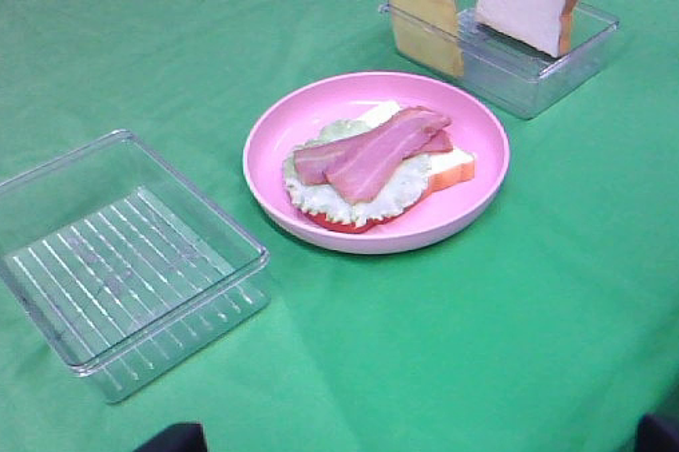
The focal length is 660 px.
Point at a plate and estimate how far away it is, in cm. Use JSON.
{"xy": [301, 114], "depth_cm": 57.4}
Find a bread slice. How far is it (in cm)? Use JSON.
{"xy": [541, 23], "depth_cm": 65.1}
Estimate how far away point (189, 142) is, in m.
0.581
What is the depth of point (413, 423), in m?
0.402
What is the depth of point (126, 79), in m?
0.649
